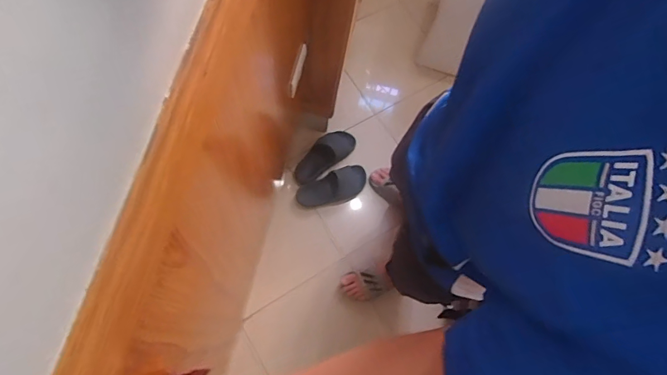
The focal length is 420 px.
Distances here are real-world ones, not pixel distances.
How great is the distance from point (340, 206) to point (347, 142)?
0.741 feet

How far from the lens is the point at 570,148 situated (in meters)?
0.24

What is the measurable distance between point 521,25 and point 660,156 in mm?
142

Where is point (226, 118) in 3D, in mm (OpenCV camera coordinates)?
(-357, -229, 1389)

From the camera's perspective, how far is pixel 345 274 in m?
1.35

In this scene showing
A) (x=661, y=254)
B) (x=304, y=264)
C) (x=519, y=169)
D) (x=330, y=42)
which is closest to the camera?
(x=661, y=254)

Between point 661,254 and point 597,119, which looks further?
point 597,119

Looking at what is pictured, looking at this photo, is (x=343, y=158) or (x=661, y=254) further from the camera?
(x=343, y=158)

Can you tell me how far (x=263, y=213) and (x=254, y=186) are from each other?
0.320ft

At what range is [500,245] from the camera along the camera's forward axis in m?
0.30

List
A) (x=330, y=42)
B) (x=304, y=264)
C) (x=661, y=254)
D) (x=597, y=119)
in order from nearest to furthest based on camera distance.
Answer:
1. (x=661, y=254)
2. (x=597, y=119)
3. (x=330, y=42)
4. (x=304, y=264)

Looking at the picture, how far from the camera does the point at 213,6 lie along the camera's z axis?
0.40m

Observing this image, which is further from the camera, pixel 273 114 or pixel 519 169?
pixel 273 114

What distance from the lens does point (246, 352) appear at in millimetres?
1278

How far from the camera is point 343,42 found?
108.0 centimetres

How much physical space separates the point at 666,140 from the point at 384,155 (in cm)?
129.0

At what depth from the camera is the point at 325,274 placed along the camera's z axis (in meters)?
1.38

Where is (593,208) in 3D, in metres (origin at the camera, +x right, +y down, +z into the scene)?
(0.136, 0.011, 0.220)

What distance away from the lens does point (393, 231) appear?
1448 mm

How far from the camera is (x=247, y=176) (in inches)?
56.13

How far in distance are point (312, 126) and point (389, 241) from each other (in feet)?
1.63

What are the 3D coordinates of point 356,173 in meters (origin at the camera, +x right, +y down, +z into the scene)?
(0.079, -0.050, 1.462)

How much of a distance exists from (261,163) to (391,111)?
520mm
